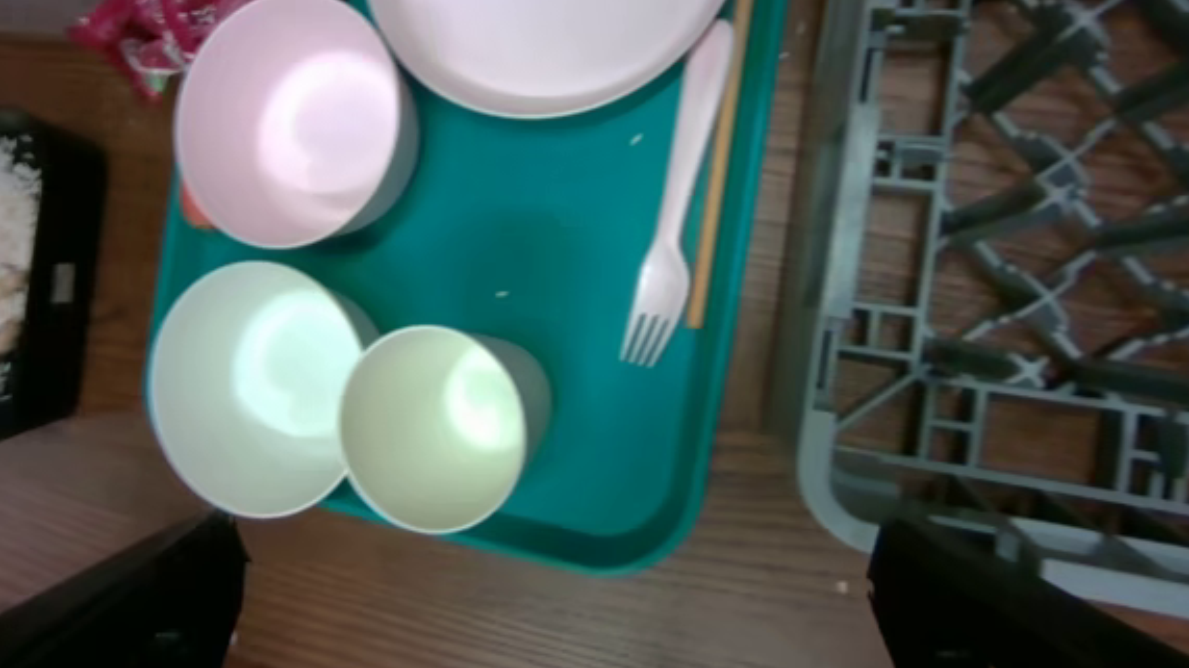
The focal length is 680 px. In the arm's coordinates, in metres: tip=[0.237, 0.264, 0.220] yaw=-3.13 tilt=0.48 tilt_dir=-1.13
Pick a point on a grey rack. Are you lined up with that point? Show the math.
Grey rack: at (1156, 525)
Spot straight below the gripper: (659, 377)
Gap right in the image ≈ 0.186 m
Gap up in the image ≈ -0.047 m
Image right, in the arm's axes = (cos(yaw), sin(yaw)) = (cos(-3.13), sin(-3.13)) = (-1.000, -0.012)
Image up, in the arm's axes = (-sin(yaw), cos(yaw)) = (0.012, -1.000)
Move = gap right · image right + gap up · image up = 0.186 · (-1.000, -0.012) + (-0.047) · (0.012, -1.000) = (-0.187, 0.045) m
Target = tip + move = (0.237, 0.264) + (-0.187, 0.045) = (0.050, 0.309) m
Distance to move = √((-0.187)² + 0.045²) = 0.192 m
Lined up (within 0.02 m)? 0.192 ≥ 0.02, so no
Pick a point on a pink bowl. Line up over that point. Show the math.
Pink bowl: at (296, 125)
Spot straight below the gripper: (659, 377)
Gap right in the image ≈ -0.193 m
Gap up in the image ≈ 0.128 m
Image right, in the arm's axes = (cos(yaw), sin(yaw)) = (cos(-3.13), sin(-3.13)) = (-1.000, -0.012)
Image up, in the arm's axes = (-sin(yaw), cos(yaw)) = (0.012, -1.000)
Move = gap right · image right + gap up · image up = -0.193 · (-1.000, -0.012) + 0.128 · (0.012, -1.000) = (0.195, -0.126) m
Target = tip + move = (0.237, 0.264) + (0.195, -0.126) = (0.432, 0.138) m
Distance to move = √(0.195² + (-0.126)²) = 0.232 m
Lined up to begin with (within 0.02 m)? 0.232 ≥ 0.02, so no
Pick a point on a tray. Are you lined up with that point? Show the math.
Tray: at (504, 250)
Spot straight below the gripper: (659, 377)
Gap right in the image ≈ -0.076 m
Gap up in the image ≈ 0.061 m
Image right, in the arm's axes = (cos(yaw), sin(yaw)) = (cos(-3.13), sin(-3.13)) = (-1.000, -0.012)
Image up, in the arm's axes = (-sin(yaw), cos(yaw)) = (0.012, -1.000)
Move = gap right · image right + gap up · image up = -0.076 · (-1.000, -0.012) + 0.061 · (0.012, -1.000) = (0.077, -0.060) m
Target = tip + move = (0.237, 0.264) + (0.077, -0.060) = (0.314, 0.204) m
Distance to move = √(0.077² + (-0.060)²) = 0.098 m
Lined up (within 0.02 m)? 0.098 ≥ 0.02, so no
